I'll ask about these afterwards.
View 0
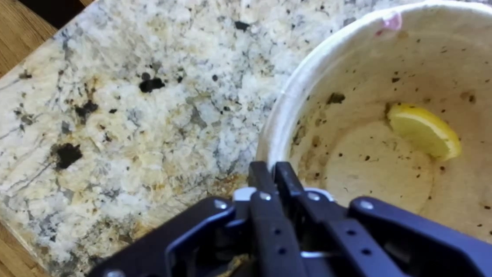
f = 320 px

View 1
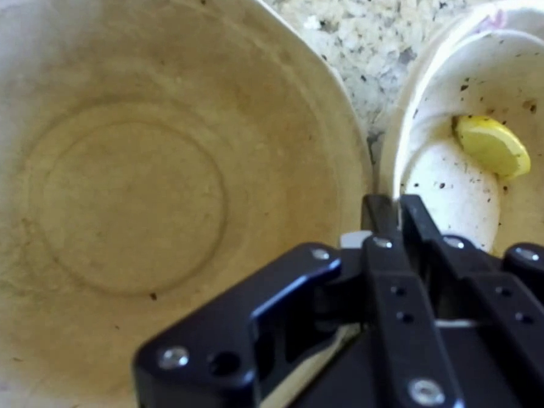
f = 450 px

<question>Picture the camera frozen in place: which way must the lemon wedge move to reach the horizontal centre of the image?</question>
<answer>Left</answer>
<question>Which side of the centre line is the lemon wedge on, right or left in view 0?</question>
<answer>Right</answer>
